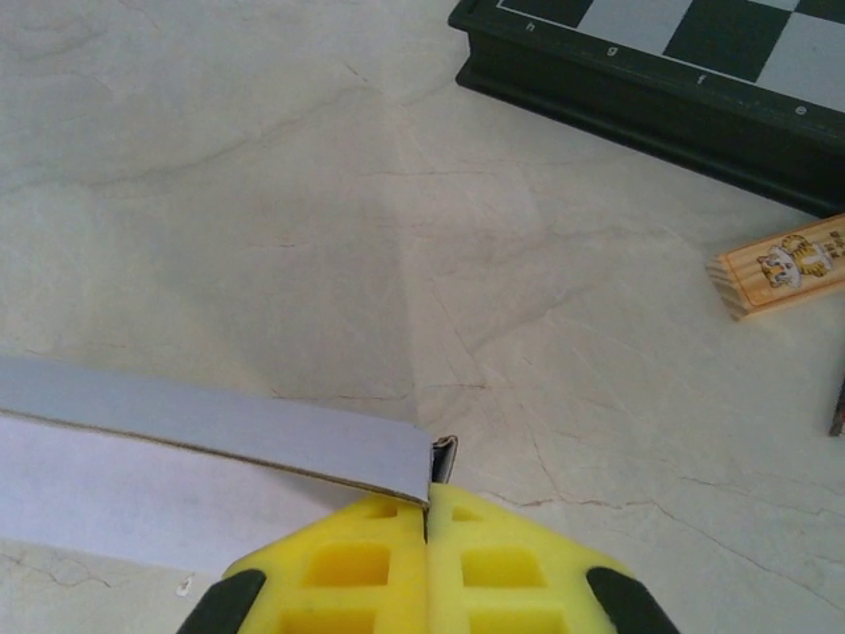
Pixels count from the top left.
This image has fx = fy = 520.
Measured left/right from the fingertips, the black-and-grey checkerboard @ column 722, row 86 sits 4.9 inches to the right.
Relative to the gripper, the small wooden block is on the right.
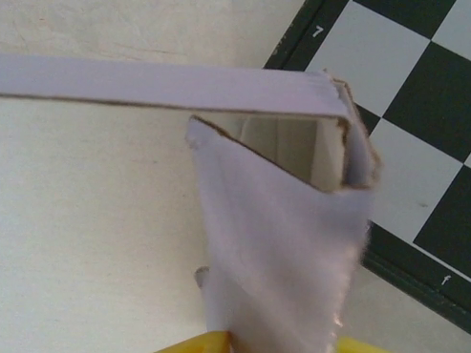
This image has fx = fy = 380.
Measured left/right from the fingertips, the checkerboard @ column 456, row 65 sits 3.2 inches to the right.
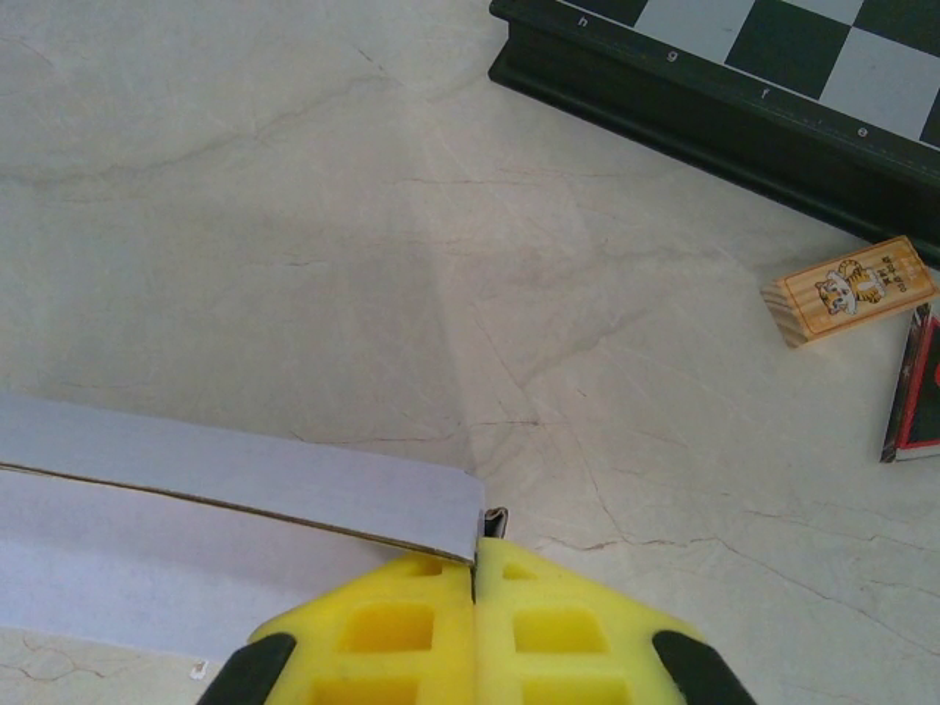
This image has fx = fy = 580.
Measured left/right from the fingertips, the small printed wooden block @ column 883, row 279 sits 6.7 inches to the right.
